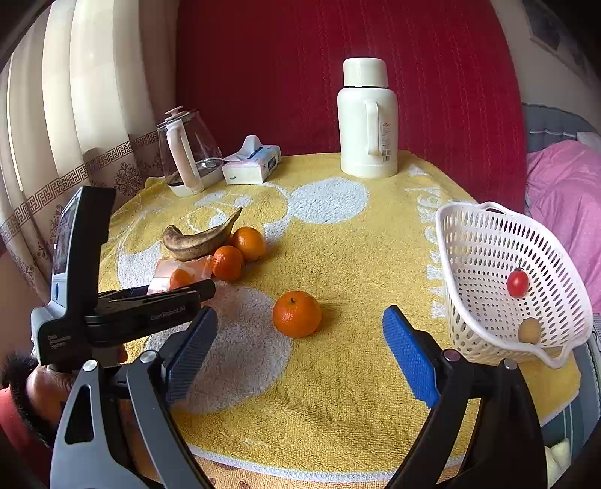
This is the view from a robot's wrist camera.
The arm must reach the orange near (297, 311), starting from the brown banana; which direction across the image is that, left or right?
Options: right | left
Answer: right
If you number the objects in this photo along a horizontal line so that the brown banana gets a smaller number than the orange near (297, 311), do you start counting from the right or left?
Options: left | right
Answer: left
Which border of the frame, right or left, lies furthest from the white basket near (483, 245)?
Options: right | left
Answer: left
